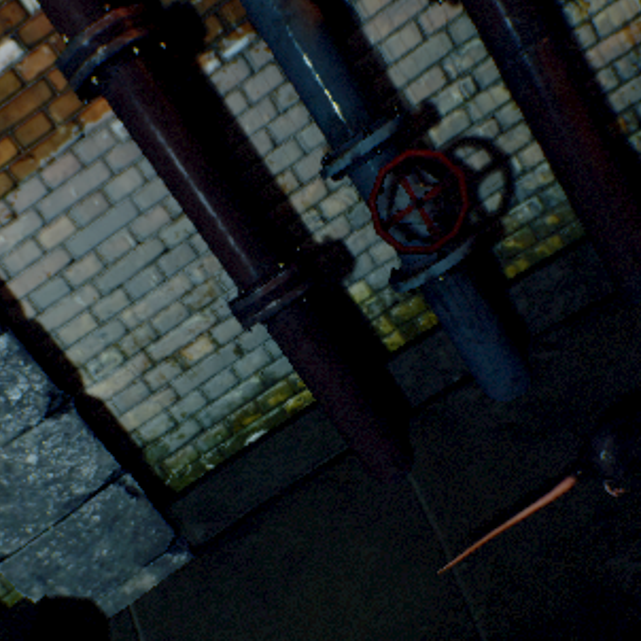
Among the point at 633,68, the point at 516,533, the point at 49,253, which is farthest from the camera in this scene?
the point at 49,253

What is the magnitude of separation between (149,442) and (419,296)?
1.37 metres

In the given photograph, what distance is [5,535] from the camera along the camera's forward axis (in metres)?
2.77

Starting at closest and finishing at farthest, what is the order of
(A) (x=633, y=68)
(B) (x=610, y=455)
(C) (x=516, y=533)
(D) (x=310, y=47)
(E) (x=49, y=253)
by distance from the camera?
(B) (x=610, y=455) < (C) (x=516, y=533) < (D) (x=310, y=47) < (A) (x=633, y=68) < (E) (x=49, y=253)

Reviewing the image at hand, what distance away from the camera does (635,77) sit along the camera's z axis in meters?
2.67

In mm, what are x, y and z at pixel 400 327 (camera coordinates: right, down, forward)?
(354, 47, 3002)

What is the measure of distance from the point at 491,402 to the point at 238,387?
3.61ft

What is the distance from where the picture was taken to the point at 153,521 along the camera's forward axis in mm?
2873

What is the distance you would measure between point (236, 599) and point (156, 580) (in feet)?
1.44

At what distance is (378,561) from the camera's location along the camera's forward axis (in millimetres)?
2485

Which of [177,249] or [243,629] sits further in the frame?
[177,249]

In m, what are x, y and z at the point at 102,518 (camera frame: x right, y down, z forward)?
(-0.93, 0.86, 2.83)

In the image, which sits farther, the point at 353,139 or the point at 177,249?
the point at 177,249

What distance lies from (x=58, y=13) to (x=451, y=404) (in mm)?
2024

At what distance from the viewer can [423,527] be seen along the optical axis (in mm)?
2496

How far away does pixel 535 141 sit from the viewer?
2.78m

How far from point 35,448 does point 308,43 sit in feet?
6.21

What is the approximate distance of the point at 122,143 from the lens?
2838mm

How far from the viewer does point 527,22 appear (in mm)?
2367

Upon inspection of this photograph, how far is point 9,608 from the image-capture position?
296 cm

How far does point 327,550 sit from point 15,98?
2185 mm

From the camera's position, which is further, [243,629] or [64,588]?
[64,588]

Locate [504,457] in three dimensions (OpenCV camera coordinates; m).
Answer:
(0.70, 0.53, 2.53)
